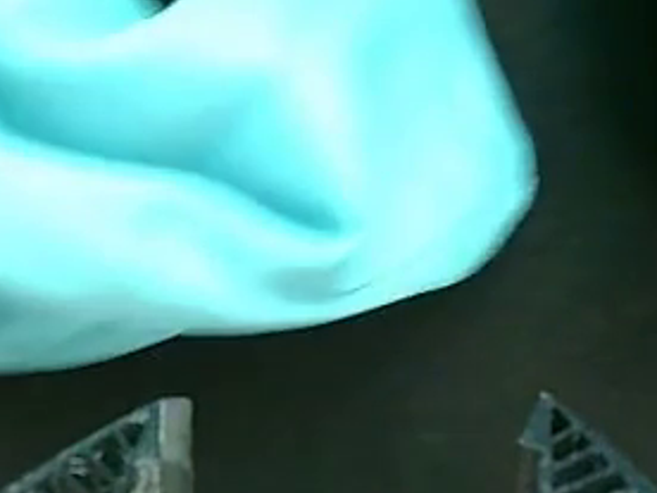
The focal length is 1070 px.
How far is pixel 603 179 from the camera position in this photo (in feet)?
0.651

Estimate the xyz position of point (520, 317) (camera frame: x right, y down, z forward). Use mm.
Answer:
(36, 13, 204)

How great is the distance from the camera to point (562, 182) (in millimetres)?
200

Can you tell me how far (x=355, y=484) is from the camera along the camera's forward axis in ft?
0.699

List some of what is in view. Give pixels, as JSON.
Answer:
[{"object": "turquoise shirt", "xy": [155, 132]}]

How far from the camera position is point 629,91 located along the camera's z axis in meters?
0.196

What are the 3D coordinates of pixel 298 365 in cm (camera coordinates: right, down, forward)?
(-0.6, 2.4, 21.4)

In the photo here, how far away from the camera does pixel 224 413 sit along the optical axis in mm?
219

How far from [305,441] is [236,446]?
15 millimetres

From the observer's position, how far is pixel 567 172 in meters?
0.200

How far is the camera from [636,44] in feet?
0.640

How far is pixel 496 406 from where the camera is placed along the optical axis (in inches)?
8.09
